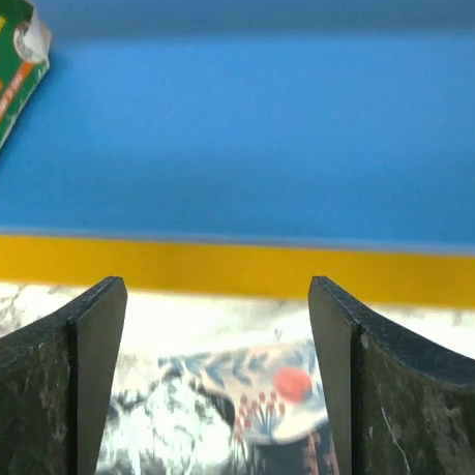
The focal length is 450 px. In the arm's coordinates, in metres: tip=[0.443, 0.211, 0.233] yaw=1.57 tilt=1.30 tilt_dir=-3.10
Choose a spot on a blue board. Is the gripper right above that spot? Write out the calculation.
Blue board: pixel (361, 113)
Going straight down, the gripper lands at: (244, 330)
Gap right in the image ≈ 0.069 m
Gap up in the image ≈ 0.118 m
Image right, in the arm's axes = (cos(yaw), sin(yaw)) = (cos(1.57), sin(1.57)) = (0.001, 1.000)
Image up, in the arm's axes = (-sin(yaw), cos(yaw)) = (-1.000, 0.001)
Move = gap right · image right + gap up · image up = 0.069 · (0.001, 1.000) + 0.118 · (-1.000, 0.001) = (-0.118, 0.069) m
Target = tip + move = (0.443, 0.211) + (-0.118, 0.069) = (0.325, 0.280) m
Length of the move = √((-0.118)² + 0.069²) = 0.137 m
Lined up (within 0.02 m)? 0.137 ≥ 0.02, so no
